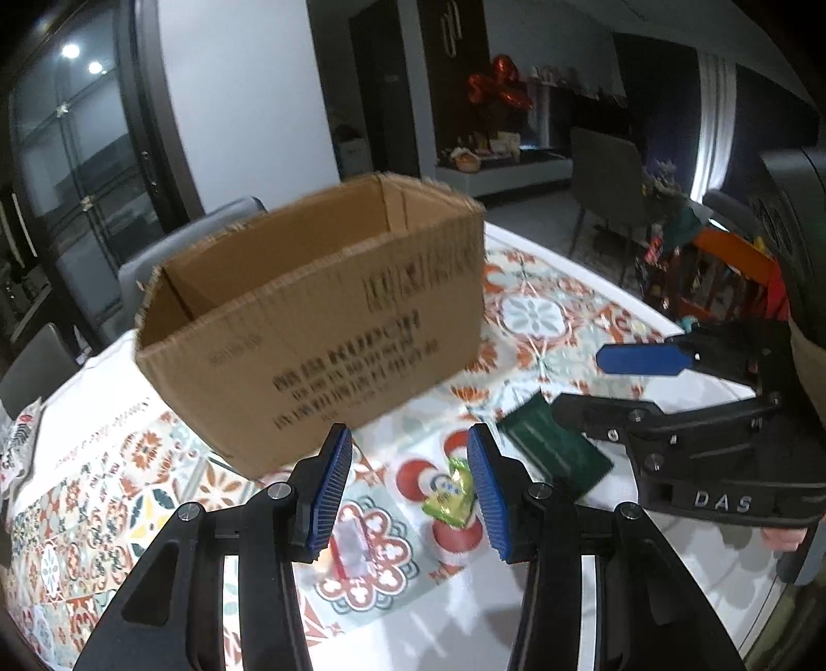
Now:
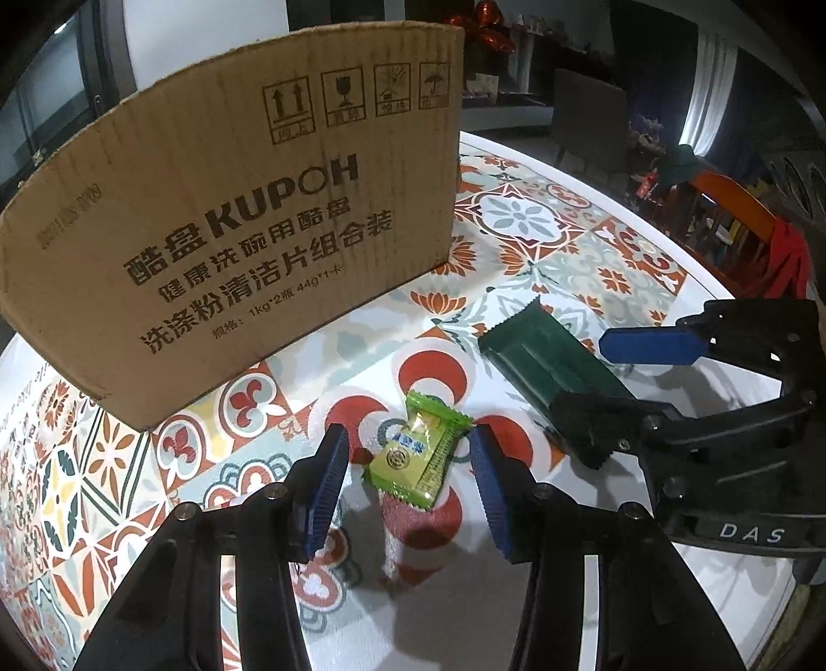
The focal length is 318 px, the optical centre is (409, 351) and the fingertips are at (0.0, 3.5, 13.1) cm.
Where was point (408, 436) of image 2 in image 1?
[450, 484]
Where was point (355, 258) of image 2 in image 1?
[415, 369]
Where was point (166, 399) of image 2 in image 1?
[277, 459]
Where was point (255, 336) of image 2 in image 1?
[347, 420]
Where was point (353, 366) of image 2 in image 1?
[413, 439]
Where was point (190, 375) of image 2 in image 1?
[299, 444]
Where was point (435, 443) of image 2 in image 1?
[467, 488]
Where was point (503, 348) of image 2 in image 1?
[512, 426]
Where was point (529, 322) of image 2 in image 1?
[532, 407]
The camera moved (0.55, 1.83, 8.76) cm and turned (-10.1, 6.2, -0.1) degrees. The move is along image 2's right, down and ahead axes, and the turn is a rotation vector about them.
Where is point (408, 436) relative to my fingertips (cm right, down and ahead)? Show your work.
Match in image 1: (450, 484)
Lens distortion: too large to triangulate
Depth: about 13.0 cm
Right of the camera = (x - centre x) * depth / focal length = (408 - 409) * 13.0 / 318 = 0.0 cm
Down from the camera = (y - centre y) * depth / focal length = (436 - 351) * 13.0 / 318 = 3.5 cm
Offset = (right, down, depth) - fingertips = (0.0, 3.5, 13.0) - (0.0, 3.5, 13.1) = (0.0, 0.0, -0.1) cm
Between the fingers? yes
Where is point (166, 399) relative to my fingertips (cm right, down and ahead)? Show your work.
Match in image 1: (277, 459)
Lens distortion: too large to triangulate
Depth: about 13.5 cm
Right of the camera: about -13.2 cm
Down from the camera: about 2.6 cm
Offset = (right, down, depth) - fingertips = (-13.2, 2.6, 13.5) - (0.0, 3.5, 13.1) = (-13.2, -0.9, 0.4) cm
Between the fingers? no
